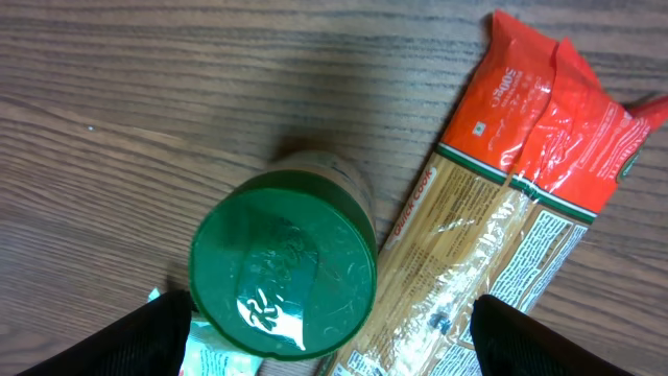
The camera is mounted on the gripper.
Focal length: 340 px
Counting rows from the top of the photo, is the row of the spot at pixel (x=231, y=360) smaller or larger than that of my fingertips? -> The row number is larger for the spot at pixel (x=231, y=360).
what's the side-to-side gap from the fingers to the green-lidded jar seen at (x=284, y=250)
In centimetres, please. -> 1.5 cm to the left or so.
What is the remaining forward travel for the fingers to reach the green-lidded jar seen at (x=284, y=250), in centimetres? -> Roughly 2.0 cm.
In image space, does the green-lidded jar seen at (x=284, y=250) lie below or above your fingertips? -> The green-lidded jar seen at (x=284, y=250) appears above the fingertips in the image.
